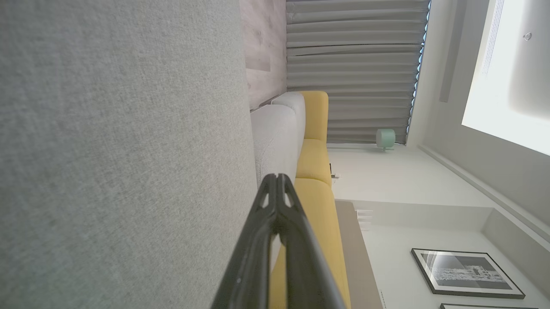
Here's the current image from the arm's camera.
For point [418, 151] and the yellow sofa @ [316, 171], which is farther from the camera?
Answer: Point [418, 151]
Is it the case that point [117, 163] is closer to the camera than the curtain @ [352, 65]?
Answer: Yes
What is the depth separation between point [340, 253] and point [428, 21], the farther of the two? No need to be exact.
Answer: Around 6 feet
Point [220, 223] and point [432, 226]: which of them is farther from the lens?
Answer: Point [432, 226]
